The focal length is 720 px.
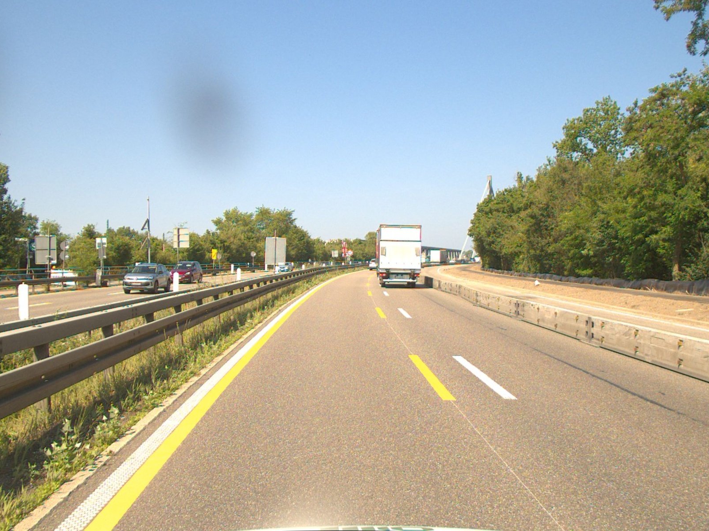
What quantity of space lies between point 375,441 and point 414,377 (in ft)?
11.0

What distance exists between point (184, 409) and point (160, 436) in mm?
1085

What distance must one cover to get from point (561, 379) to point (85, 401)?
19.2 ft

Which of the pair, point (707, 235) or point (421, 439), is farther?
point (707, 235)

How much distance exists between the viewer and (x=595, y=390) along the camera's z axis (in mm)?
8678

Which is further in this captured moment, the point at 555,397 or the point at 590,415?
the point at 555,397

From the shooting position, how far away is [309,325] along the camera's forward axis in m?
16.8

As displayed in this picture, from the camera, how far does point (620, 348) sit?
12.7 meters

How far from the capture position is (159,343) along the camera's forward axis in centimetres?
961

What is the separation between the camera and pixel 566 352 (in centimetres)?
1255

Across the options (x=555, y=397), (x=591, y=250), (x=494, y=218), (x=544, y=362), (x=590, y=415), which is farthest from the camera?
(x=494, y=218)

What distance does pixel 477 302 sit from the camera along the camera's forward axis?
85.5 feet

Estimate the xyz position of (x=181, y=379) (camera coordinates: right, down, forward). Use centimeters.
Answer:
(-212, 133, 873)

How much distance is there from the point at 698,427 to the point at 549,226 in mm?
49201

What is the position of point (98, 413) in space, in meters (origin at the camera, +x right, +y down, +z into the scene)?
(-2.30, 1.27, 6.38)

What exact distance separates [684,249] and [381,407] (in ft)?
118

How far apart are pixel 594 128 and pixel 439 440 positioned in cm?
7582

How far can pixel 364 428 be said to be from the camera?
6.66 metres

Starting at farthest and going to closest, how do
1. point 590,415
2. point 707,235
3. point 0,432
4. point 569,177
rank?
1. point 569,177
2. point 707,235
3. point 590,415
4. point 0,432

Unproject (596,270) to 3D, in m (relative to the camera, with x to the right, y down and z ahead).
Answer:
(16.13, 0.33, 48.16)

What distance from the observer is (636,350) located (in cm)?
1200

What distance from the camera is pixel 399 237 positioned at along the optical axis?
3893cm

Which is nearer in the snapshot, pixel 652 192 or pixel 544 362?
pixel 544 362
